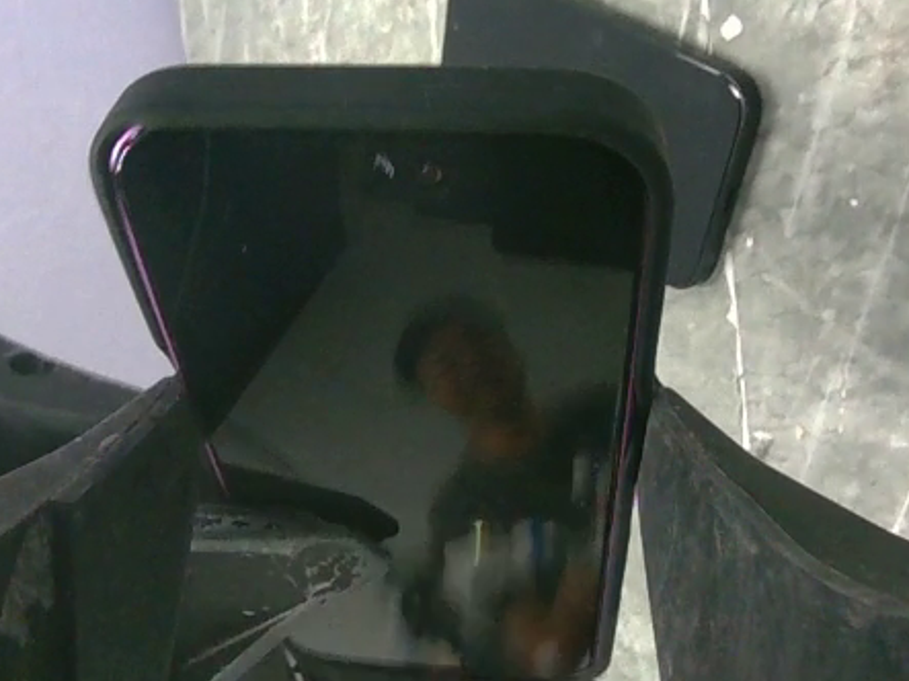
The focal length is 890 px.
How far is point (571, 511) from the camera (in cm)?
15.3
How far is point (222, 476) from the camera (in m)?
0.156
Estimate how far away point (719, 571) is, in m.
0.101
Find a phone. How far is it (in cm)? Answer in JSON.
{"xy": [386, 222], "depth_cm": 11.7}
